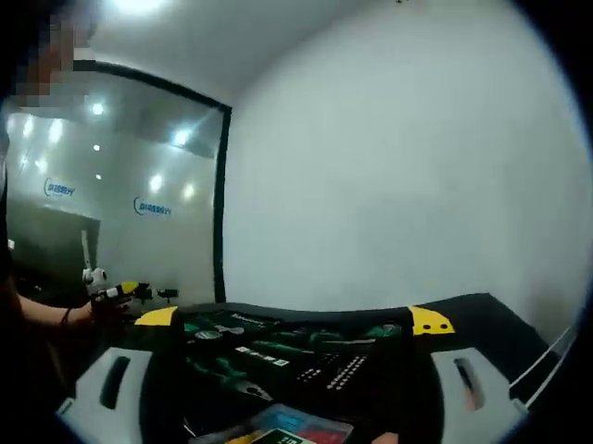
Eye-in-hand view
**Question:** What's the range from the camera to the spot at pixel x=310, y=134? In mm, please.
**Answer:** 815 millimetres

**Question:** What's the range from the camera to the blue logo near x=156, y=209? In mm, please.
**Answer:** 912 millimetres

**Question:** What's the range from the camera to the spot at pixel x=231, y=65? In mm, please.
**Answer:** 1090 millimetres

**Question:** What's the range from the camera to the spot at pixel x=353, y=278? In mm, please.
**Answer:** 610 millimetres

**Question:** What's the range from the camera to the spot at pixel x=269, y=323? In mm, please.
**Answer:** 416 millimetres

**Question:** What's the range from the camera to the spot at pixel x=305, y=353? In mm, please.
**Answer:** 229 millimetres

